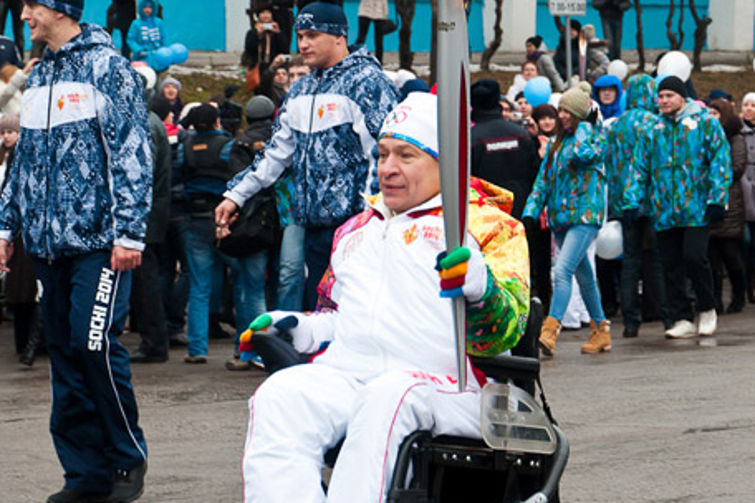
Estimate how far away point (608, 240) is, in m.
17.92
